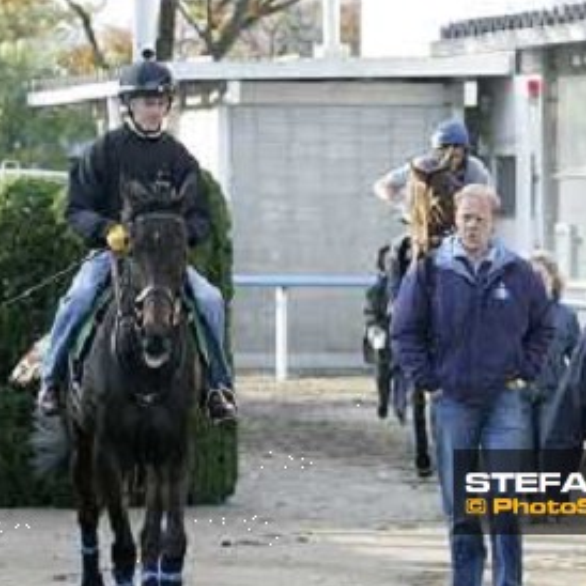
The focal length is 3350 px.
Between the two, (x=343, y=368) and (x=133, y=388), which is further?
(x=343, y=368)

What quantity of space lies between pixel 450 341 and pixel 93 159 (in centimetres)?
190

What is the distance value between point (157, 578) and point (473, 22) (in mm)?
18770

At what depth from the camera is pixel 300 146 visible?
114ft

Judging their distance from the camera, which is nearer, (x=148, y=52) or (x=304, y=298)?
(x=148, y=52)

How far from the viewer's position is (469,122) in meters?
34.0

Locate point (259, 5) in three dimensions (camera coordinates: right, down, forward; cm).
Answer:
(-58, -502, 5860)

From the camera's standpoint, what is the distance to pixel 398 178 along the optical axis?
19.5m

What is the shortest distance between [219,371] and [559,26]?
14.0 m

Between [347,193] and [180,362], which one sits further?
[347,193]

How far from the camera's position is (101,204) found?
47.7 ft

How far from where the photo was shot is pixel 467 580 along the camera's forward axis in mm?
15561

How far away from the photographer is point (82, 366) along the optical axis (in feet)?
48.5

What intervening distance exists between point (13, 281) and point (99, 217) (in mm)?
6471

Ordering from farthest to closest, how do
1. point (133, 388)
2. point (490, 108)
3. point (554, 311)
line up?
point (490, 108), point (554, 311), point (133, 388)

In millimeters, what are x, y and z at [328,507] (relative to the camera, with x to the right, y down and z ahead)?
(228, 1390, 21661)

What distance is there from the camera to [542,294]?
15306mm

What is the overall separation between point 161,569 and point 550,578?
13.5 feet

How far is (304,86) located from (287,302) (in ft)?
7.38

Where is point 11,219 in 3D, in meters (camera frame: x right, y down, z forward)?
(-1.72, -0.45, 20.56)

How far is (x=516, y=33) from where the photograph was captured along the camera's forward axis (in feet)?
98.8

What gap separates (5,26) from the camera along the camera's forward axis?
225ft

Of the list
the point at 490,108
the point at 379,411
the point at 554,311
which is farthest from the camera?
the point at 490,108
